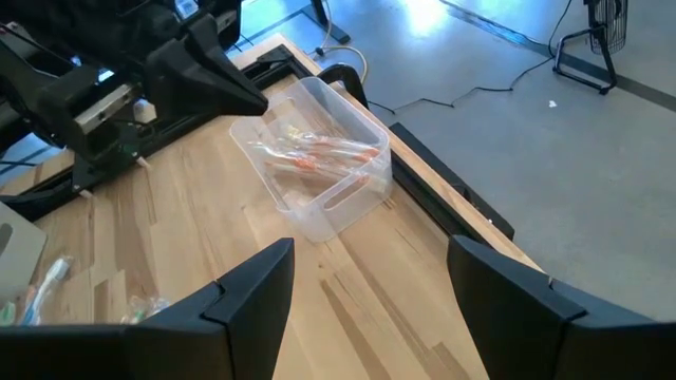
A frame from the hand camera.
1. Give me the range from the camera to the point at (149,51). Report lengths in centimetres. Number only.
23.4
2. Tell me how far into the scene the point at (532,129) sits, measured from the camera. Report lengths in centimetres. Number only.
149.1
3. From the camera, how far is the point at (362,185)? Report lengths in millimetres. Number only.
368
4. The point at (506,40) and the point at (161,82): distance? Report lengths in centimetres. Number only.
212.3
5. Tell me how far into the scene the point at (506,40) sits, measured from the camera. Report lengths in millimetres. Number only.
1915
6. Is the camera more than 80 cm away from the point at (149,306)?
no
